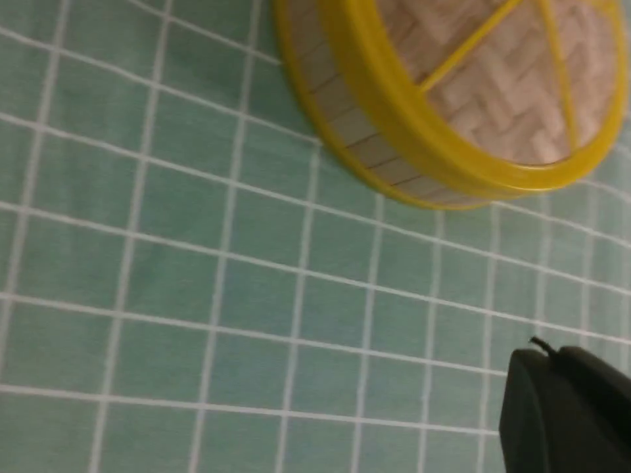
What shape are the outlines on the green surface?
Squares in a grid
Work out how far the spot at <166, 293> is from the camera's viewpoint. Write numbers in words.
thirty centimetres
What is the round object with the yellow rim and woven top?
A bamboo steamer basket
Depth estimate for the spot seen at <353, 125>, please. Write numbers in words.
thirty-three centimetres
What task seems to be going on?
The gripper seems to be moving near a woven, round container, perhaps to handle it or its lid.
